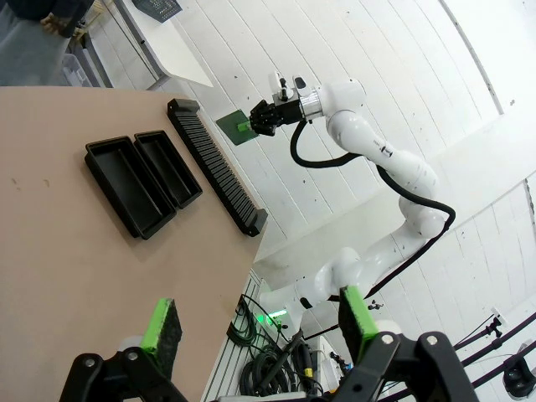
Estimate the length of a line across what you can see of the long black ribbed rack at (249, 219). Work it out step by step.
Real size ≈ 47.5 cm
Edge pixels: (175, 98), (260, 232)
Size in pixels = sqrt((260 - 175)^2 + (232 - 98)^2) = 159 px
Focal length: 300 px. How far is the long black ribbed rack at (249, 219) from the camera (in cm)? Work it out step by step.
Depth = focal length * real size / size in pixels = 300 * 47.5 / 159 = 89.6 cm
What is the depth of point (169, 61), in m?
1.111
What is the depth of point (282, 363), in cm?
87.6
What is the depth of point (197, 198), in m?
0.756
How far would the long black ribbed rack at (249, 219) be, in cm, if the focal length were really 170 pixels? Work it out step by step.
Depth = focal length * real size / size in pixels = 170 * 47.5 / 159 = 50.8 cm
